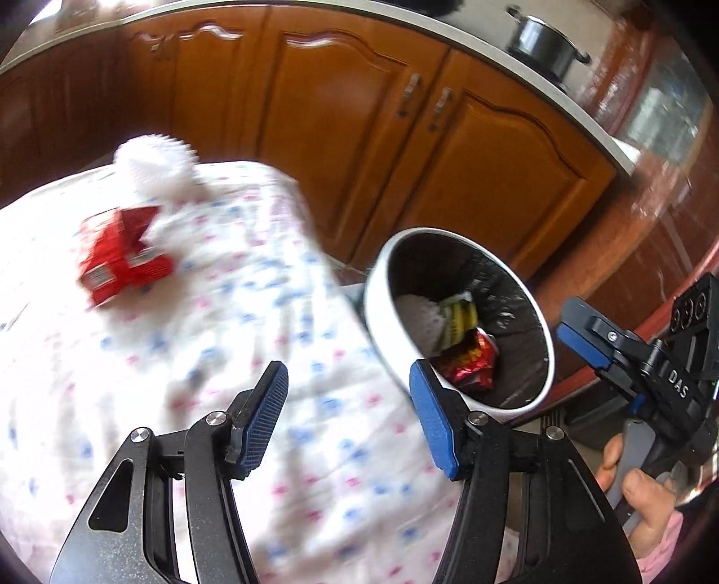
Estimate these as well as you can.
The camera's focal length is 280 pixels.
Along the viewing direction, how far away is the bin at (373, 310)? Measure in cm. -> Looks like 20.0 centimeters.
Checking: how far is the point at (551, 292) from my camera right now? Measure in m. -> 0.583 meters.
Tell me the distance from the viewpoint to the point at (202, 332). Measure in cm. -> Looks like 16.0 centimeters.
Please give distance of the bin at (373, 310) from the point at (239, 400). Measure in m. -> Somewhere around 0.129 meters.
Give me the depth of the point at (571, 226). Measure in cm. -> The point at (571, 226) sits about 47.2 centimeters away.
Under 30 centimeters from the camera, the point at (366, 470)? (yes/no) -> yes
